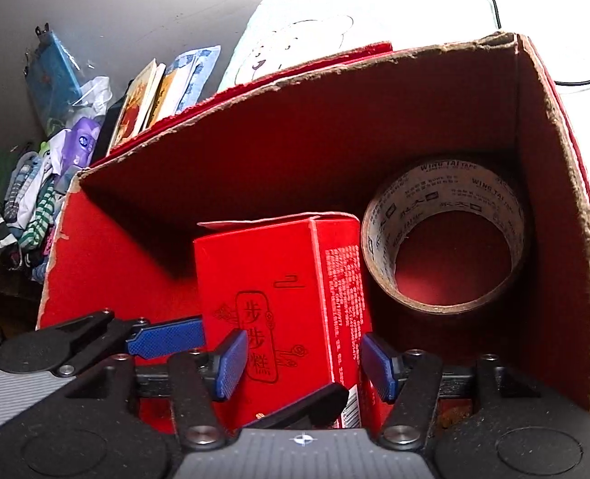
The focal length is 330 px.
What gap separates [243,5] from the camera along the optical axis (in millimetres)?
487

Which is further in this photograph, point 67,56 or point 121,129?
point 67,56

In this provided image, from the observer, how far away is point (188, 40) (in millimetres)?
572

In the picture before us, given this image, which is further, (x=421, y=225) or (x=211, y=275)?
(x=421, y=225)

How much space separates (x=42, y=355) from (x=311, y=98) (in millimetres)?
166

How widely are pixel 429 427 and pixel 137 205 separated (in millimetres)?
259

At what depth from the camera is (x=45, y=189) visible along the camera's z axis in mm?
595

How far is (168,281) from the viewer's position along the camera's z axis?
0.991 feet

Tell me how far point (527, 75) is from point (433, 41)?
23.0 centimetres

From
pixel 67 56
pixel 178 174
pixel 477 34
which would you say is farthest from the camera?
pixel 67 56

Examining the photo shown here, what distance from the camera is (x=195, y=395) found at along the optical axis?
0.071 m

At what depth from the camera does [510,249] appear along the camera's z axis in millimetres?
170

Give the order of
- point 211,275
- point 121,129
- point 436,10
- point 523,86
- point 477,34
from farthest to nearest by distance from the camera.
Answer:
1. point 121,129
2. point 436,10
3. point 477,34
4. point 211,275
5. point 523,86

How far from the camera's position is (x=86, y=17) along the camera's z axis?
492 mm

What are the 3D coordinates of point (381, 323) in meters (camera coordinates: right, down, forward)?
(0.053, 0.052, 0.199)

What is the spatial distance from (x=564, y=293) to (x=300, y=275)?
0.097m

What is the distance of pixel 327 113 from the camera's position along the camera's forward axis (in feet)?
0.468

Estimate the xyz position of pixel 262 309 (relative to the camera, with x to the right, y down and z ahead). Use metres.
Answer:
(-0.014, 0.030, 0.142)

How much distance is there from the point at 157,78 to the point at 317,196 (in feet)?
1.446

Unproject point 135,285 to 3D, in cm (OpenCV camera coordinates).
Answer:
(-13.9, 3.9, 27.0)

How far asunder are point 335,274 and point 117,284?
200 millimetres

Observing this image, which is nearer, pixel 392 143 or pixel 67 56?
pixel 392 143

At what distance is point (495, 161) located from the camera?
0.143 metres
